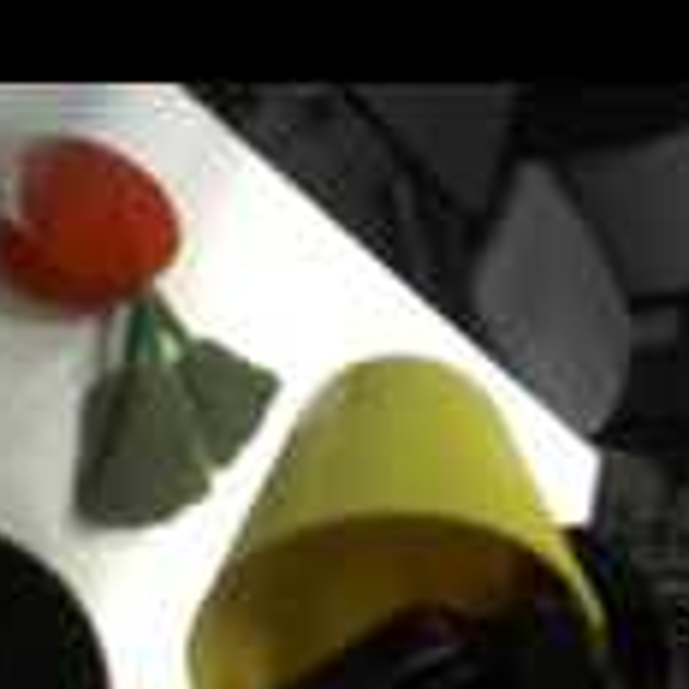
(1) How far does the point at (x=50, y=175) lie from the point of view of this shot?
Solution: The camera is 32.0 centimeters from the point at (x=50, y=175).
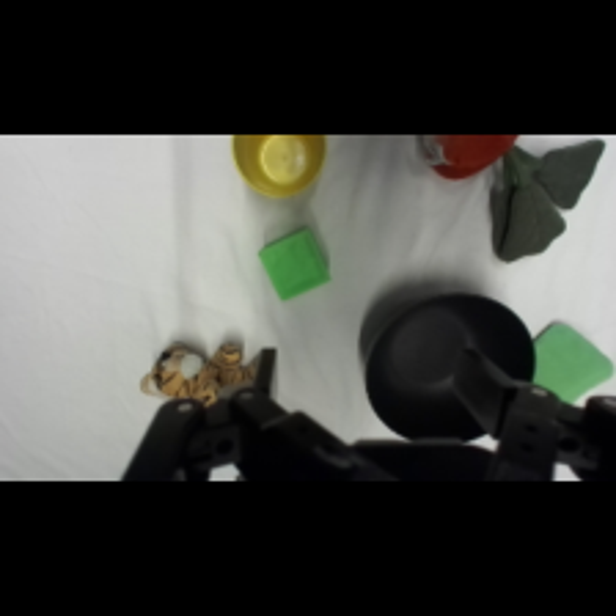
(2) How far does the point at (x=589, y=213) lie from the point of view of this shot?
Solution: The camera is 35.9 centimeters from the point at (x=589, y=213).
